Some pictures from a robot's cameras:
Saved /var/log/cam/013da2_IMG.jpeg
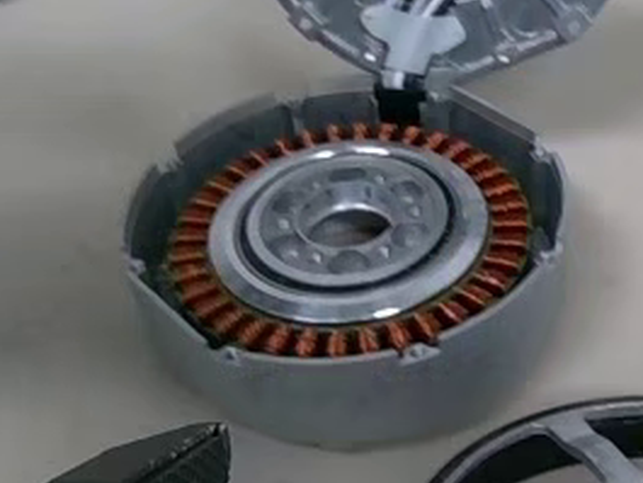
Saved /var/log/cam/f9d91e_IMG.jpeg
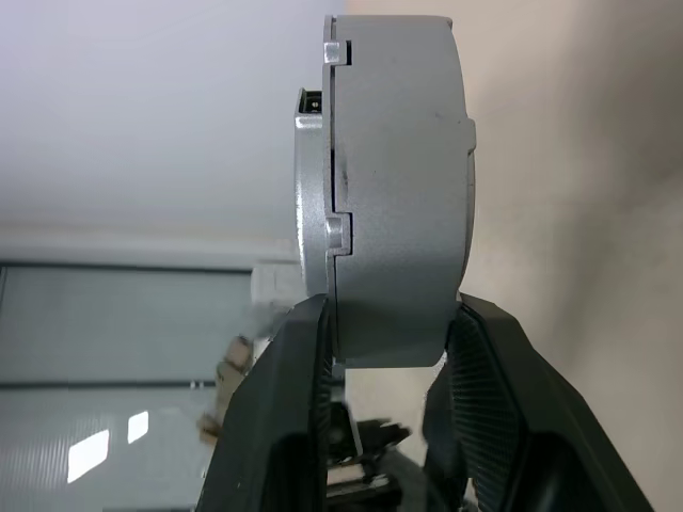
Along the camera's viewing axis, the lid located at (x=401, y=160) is eighty-one millimetres out.
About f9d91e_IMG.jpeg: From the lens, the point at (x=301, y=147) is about eighty-seven millimetres away.
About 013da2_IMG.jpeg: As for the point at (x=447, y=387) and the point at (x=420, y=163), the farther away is the point at (x=420, y=163).
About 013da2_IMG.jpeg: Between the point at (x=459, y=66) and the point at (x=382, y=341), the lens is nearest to the point at (x=382, y=341).
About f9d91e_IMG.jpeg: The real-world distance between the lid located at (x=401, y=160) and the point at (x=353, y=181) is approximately ten millimetres.
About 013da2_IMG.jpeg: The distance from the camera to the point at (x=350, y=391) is one hundred seventy-seven millimetres.
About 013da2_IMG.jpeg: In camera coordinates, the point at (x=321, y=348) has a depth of one hundred eighty-seven millimetres.
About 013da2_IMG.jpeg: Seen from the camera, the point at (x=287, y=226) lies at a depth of two hundred twelve millimetres.
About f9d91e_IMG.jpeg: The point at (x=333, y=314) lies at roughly eighty-nine millimetres from the camera.
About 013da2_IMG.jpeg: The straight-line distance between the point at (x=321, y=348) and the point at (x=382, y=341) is twelve millimetres.
